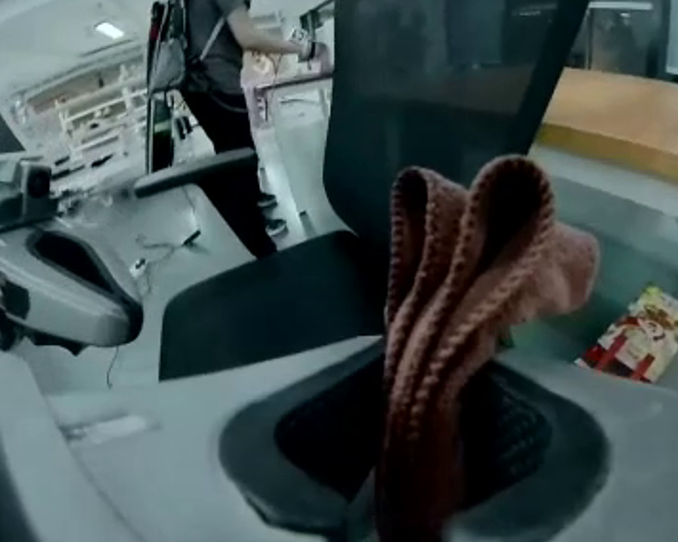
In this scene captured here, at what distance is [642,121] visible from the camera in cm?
19.5

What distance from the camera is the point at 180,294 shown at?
2.075 ft

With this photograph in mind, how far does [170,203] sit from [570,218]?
2.87m

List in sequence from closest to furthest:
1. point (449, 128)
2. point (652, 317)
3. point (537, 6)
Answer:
1. point (537, 6)
2. point (449, 128)
3. point (652, 317)

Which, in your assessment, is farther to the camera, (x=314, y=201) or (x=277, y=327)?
(x=314, y=201)

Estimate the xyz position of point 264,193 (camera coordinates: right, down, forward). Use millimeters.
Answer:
(-559, -544, 2116)

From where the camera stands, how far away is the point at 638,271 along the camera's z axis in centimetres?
80.1

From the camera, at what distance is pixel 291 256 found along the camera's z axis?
66.0cm

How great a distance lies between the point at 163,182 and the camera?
0.51 metres

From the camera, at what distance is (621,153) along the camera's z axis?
0.17 m

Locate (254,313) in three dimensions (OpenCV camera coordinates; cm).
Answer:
(-15.2, 7.9, 55.1)

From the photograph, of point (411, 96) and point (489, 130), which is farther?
point (411, 96)

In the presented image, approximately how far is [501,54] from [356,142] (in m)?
0.30

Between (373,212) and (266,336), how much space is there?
274mm

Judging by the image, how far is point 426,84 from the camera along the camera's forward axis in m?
0.29

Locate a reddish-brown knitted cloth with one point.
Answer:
(453, 275)

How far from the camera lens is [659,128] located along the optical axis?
0.17 meters

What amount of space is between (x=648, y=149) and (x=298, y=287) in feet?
1.87
